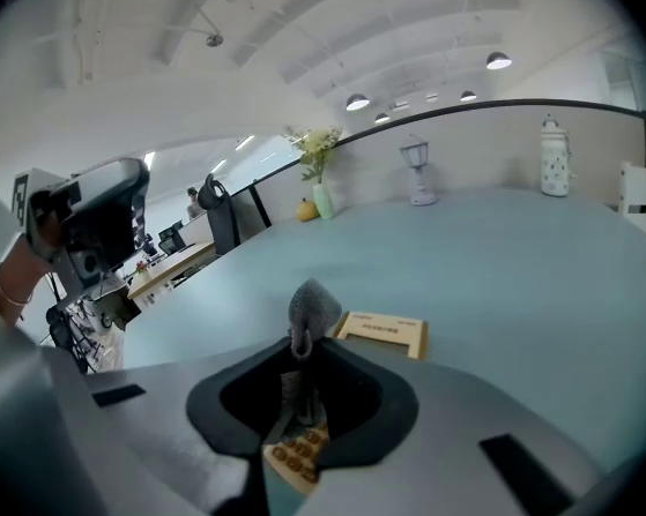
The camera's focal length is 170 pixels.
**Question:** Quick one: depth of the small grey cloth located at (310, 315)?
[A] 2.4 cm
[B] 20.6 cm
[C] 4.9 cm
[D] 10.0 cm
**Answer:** D

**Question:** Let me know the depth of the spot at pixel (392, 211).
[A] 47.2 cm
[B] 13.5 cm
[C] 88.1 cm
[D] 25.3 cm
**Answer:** A

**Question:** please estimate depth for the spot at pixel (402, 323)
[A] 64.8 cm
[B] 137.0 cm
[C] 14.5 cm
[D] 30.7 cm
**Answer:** C

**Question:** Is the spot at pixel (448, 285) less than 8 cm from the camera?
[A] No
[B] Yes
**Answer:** A

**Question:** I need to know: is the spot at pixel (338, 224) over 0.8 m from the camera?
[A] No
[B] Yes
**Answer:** A

